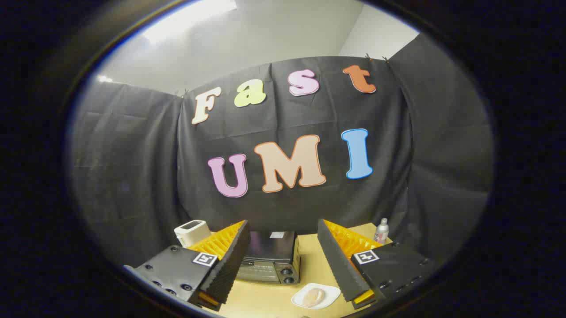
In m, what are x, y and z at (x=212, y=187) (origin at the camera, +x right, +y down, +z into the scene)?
(-0.487, 0.172, 0.859)

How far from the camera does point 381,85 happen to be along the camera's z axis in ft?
2.176

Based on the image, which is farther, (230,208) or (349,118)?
(230,208)

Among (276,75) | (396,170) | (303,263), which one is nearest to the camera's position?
(303,263)

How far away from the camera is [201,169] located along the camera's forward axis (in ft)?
2.847

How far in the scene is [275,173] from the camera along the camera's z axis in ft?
2.548

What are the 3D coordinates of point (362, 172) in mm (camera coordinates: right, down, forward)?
(412, 50, 709)

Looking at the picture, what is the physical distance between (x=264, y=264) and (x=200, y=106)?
118.8 cm

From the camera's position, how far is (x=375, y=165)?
695 millimetres

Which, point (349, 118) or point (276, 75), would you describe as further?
point (276, 75)

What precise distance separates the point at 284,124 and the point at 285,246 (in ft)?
2.197

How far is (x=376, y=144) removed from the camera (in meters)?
0.691

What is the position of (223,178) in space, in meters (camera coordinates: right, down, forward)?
(-0.388, 0.099, 0.841)

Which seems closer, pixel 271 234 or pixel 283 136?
pixel 271 234

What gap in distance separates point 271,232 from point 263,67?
1.161 m

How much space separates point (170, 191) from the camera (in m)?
0.797

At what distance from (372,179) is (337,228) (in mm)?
725

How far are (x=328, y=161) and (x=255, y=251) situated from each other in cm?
58.6

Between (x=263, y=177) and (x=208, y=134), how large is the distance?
511 mm

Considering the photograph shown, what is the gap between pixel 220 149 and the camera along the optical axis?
2.748ft

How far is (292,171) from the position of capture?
0.761 metres

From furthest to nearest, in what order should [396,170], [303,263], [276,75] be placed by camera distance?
1. [276,75]
2. [396,170]
3. [303,263]

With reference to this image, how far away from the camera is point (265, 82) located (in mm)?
796
